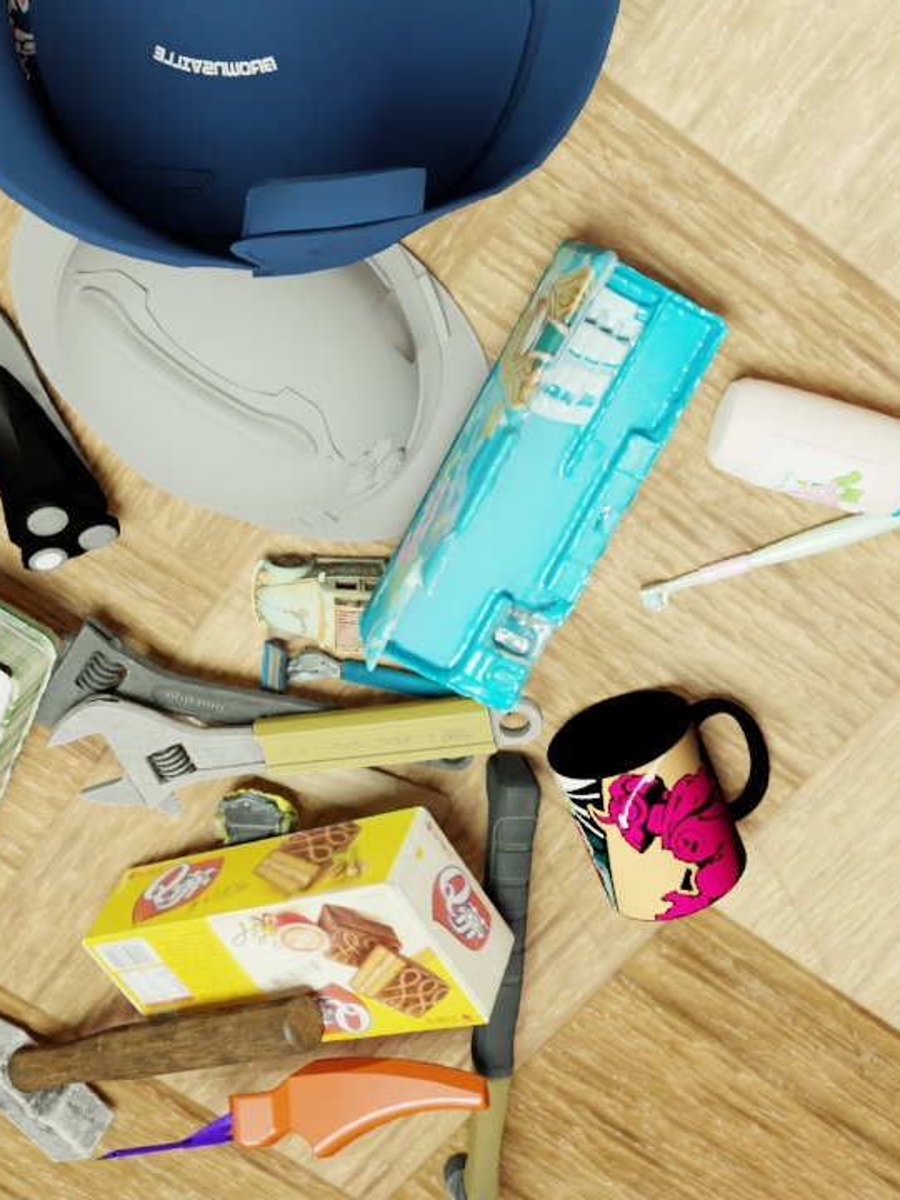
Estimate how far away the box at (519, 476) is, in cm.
73.1
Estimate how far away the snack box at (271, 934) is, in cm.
87.3
